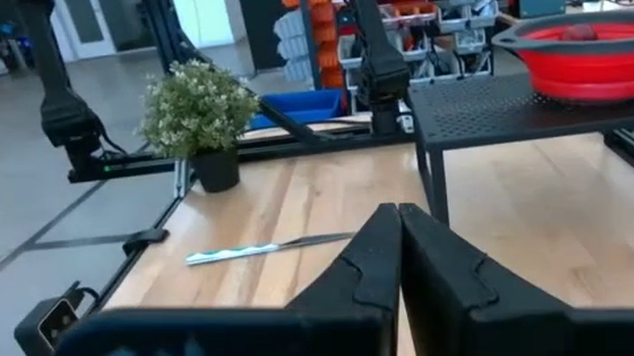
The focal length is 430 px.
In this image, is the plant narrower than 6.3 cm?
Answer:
no
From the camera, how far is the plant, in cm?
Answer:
around 63.3 cm
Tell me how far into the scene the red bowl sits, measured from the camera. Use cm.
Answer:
around 45.1 cm
